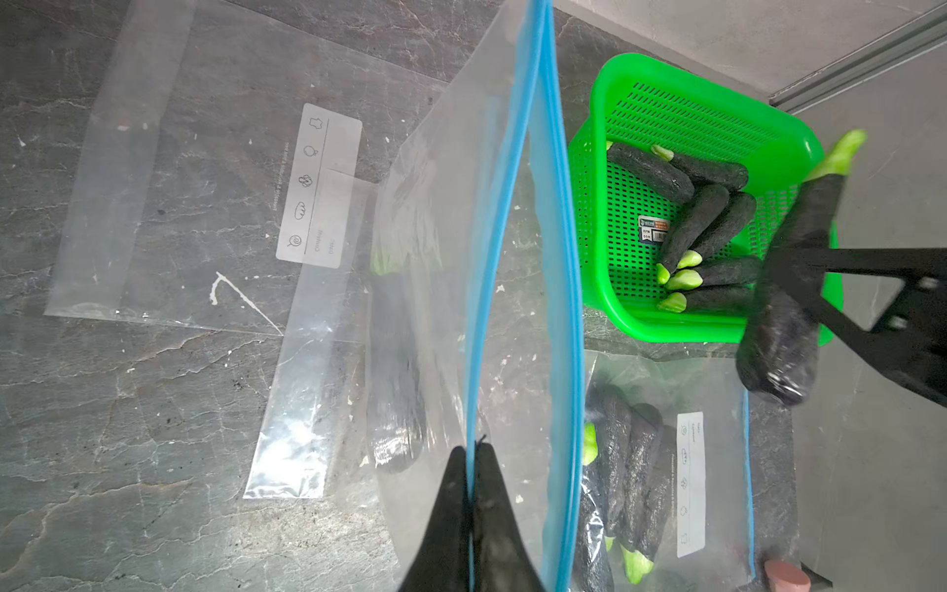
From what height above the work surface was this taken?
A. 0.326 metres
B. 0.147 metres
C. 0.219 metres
A. 0.326 metres
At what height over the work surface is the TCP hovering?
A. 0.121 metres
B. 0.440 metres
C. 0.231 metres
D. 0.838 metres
C. 0.231 metres
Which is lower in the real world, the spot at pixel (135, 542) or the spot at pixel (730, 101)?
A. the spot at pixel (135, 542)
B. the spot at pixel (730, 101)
A. the spot at pixel (135, 542)
